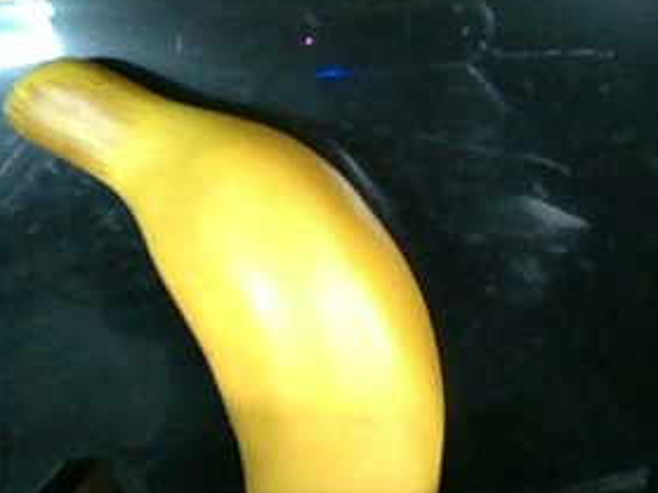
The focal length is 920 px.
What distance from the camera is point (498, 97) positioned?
0.575 feet

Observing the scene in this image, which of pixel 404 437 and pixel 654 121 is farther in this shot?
pixel 654 121

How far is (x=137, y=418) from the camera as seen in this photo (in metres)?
0.20

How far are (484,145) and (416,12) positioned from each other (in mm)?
29

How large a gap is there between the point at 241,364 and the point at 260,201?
1.03 inches

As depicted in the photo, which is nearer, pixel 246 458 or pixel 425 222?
pixel 246 458

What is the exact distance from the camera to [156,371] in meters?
0.19

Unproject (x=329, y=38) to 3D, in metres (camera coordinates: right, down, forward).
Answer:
(0.000, -0.040, 0.174)

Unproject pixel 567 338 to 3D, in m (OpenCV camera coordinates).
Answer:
(0.049, 0.019, 0.186)

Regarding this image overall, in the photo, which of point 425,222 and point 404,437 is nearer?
point 404,437

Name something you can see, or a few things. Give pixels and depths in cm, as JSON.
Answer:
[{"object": "banana", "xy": [303, 373], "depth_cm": 14.5}, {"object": "box floor", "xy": [619, 182], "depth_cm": 17.8}]

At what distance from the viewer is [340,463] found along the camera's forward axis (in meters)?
0.15

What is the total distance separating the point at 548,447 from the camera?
0.19 metres

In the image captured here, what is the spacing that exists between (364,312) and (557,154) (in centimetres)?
5.8

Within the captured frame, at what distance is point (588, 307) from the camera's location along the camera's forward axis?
0.605ft

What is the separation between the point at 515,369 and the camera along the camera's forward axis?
0.19 metres

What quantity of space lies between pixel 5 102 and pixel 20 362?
5.2 centimetres

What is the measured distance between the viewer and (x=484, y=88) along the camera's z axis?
175 millimetres
